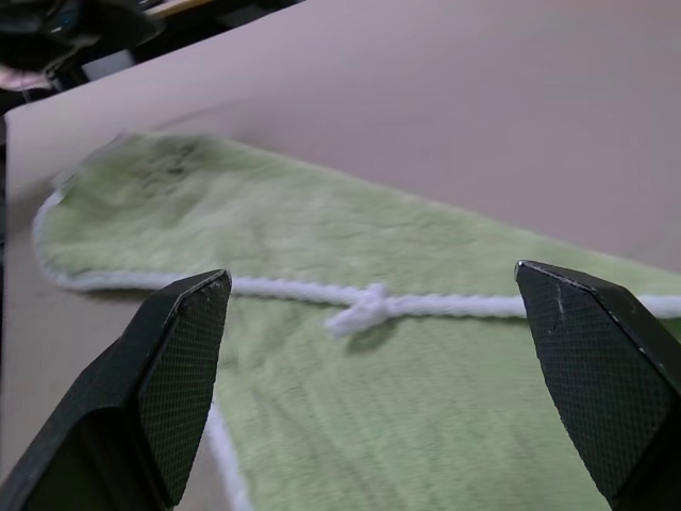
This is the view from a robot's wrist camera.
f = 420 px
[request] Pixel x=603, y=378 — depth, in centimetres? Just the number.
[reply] 7.0
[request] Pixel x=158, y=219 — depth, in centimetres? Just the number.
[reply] 31.6
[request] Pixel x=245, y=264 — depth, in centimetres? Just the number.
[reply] 25.2
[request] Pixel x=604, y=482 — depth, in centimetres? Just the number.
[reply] 6.9
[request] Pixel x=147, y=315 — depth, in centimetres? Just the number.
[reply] 7.1
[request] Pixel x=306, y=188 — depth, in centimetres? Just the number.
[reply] 30.4
